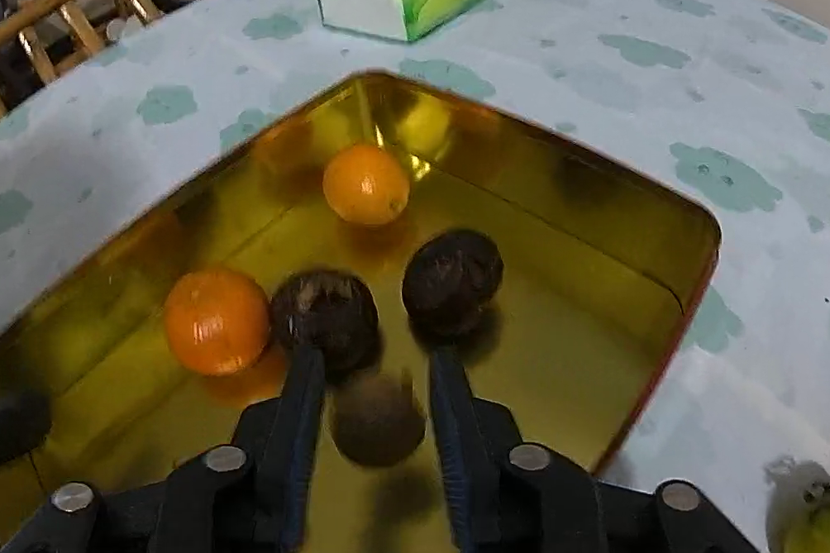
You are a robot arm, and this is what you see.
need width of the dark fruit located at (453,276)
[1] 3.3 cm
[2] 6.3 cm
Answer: [1] 3.3 cm
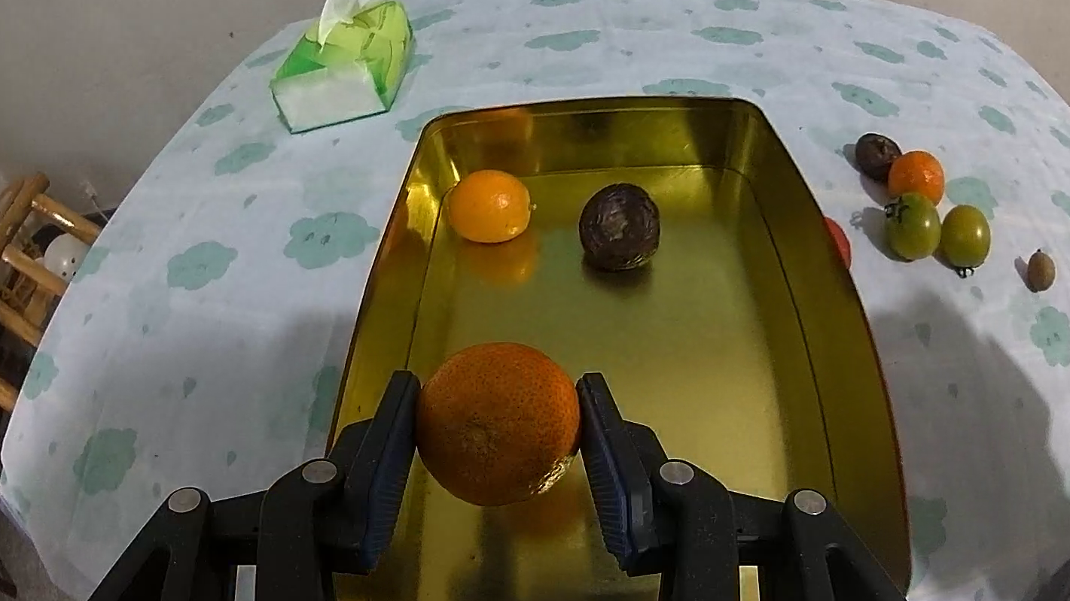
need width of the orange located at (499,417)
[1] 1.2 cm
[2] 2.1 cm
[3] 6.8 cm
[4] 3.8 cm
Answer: [4] 3.8 cm
